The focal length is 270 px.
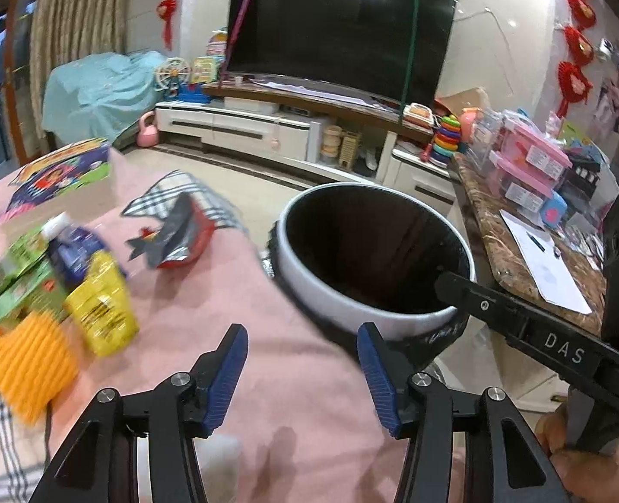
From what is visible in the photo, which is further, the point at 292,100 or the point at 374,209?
the point at 292,100

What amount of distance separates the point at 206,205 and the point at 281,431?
0.250m

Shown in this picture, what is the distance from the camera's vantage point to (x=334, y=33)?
39.06 inches

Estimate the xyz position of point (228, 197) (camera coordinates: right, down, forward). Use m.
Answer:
(-0.380, -0.257, 1.204)

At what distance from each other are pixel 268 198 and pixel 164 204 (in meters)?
0.976

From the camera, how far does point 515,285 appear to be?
321 millimetres

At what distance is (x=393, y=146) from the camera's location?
1.133 m

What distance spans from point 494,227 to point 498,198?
186 mm

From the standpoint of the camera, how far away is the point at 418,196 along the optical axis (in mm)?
1141

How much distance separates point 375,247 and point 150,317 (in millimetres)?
291

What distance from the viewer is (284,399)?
0.152 metres

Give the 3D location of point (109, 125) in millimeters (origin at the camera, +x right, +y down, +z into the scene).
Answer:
(-1262, -830, 1205)

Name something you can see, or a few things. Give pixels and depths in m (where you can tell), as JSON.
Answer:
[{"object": "blue pouch", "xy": [75, 253], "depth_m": 0.160}, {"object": "plaid cloth", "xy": [174, 189]}, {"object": "yellow pouch", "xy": [103, 310], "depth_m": 0.131}, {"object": "colourful box", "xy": [65, 167]}, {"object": "pink-covered counter", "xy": [295, 409], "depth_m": 0.149}]

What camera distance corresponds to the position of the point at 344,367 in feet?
0.581

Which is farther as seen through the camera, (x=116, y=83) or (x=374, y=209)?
(x=116, y=83)

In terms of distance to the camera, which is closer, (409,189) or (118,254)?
(118,254)

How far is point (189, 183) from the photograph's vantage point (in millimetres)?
328

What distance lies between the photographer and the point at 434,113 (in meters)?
1.095
